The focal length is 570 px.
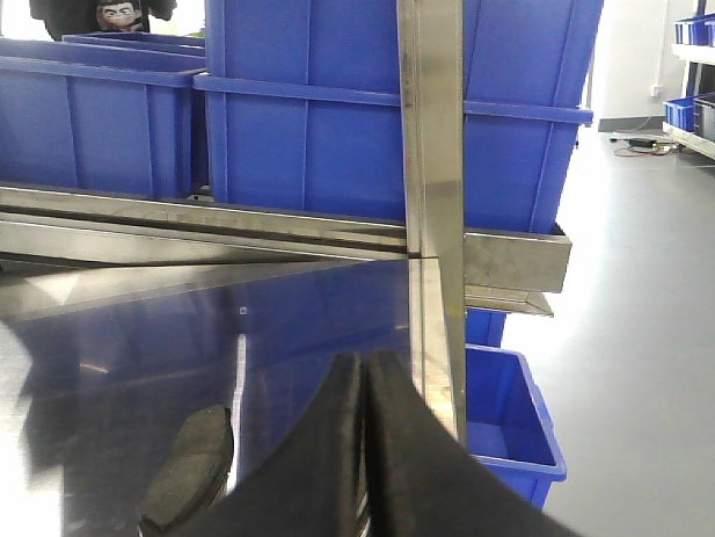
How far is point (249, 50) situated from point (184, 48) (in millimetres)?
334

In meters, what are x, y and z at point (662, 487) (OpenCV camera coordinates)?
(0.735, 0.528, 1.408)

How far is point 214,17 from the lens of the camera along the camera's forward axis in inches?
25.97

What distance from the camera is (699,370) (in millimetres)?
1843

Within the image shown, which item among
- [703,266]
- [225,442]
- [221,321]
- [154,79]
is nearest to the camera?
[225,442]

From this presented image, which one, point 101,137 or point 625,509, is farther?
point 625,509

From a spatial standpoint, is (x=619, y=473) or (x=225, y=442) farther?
(x=619, y=473)

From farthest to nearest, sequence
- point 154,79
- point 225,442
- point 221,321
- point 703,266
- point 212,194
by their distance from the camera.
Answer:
point 703,266 > point 212,194 > point 154,79 > point 221,321 > point 225,442

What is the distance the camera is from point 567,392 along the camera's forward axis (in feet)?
5.795

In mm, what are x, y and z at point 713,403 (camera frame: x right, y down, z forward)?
(1035, 391, 1691)

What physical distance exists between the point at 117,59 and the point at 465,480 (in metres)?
0.873

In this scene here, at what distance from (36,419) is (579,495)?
4.297 ft

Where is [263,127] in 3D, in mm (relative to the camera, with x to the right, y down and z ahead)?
(-116, -175, 705)

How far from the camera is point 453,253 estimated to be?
0.650 meters

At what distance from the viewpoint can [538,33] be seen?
2.122ft

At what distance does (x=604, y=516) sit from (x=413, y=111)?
1156 millimetres

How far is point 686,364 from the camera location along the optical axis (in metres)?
1.873

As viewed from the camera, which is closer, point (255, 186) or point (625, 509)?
point (255, 186)

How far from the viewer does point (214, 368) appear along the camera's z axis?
0.467 m

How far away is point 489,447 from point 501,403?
109 mm

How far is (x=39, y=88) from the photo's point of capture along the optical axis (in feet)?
2.308

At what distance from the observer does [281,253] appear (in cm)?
68.7

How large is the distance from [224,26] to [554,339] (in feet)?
5.618
